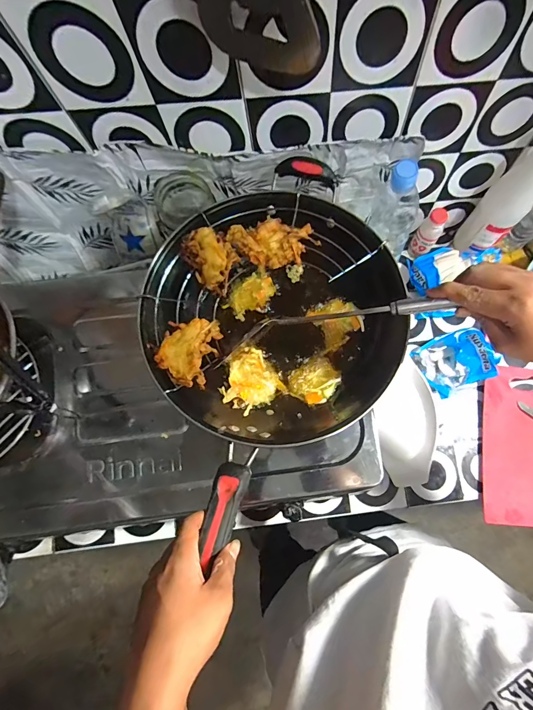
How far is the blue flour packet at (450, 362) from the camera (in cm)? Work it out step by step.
Opposite edges: (422, 375), (491, 345)
True size: about 13.5 cm
Size in pixels = sqrt((491 - 422)^2 + (375 - 345)^2) = 75 px
Focal length: about 350 px
Depth = focal length * true size / size in pixels = 350 * 13.5 / 75 = 63.0 cm
